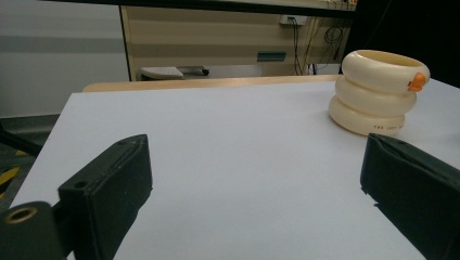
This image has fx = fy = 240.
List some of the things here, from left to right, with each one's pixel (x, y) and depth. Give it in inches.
1. white power outlet: [284, 18], 57.0 in
2. cream ribbed cup: [375, 91], 11.6 in

